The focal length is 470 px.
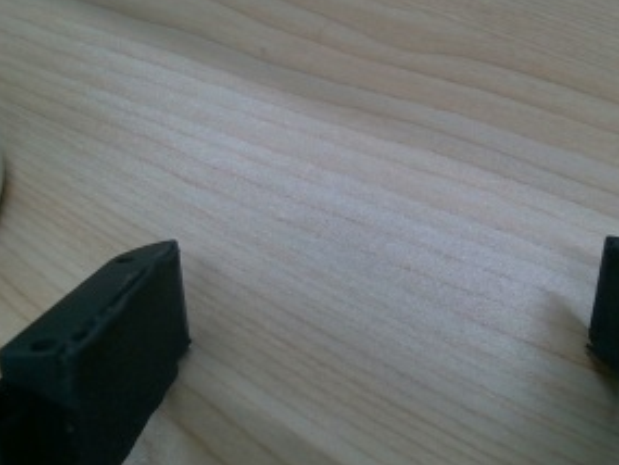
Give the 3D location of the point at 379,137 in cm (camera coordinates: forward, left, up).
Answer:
(12.4, -1.9, 2.5)

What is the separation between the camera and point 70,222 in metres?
0.118

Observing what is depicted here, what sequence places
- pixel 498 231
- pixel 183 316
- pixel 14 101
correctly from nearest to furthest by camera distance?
pixel 183 316
pixel 498 231
pixel 14 101

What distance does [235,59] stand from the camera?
5.53 inches

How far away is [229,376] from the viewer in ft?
0.322

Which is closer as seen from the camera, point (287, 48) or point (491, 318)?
point (491, 318)

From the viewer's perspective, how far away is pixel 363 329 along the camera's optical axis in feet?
0.330

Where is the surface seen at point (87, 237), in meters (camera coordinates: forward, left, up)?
(0.116, 0.052, -0.001)

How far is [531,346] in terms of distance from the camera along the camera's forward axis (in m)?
0.096

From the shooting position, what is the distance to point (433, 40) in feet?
0.457

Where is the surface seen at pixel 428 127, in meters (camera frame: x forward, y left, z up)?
(0.124, -0.032, 0.028)

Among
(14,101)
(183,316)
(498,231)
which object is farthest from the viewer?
(14,101)

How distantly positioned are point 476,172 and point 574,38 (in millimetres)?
62

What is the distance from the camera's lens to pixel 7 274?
0.113 meters

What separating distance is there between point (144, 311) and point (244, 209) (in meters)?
0.049

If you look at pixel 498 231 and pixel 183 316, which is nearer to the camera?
pixel 183 316

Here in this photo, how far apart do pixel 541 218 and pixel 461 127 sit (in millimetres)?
32

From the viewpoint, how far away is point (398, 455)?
0.291ft

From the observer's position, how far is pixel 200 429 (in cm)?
9.4

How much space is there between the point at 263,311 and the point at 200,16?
0.100 meters

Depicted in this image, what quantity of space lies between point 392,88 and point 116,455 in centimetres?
10.8
